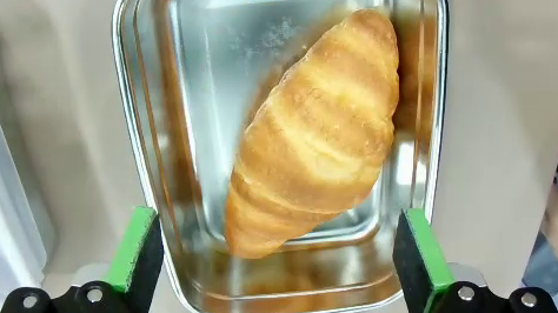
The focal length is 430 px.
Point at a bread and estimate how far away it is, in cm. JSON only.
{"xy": [313, 132], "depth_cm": 18.0}
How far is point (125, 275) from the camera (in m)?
0.098
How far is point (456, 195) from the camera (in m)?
0.250
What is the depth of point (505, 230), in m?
0.264
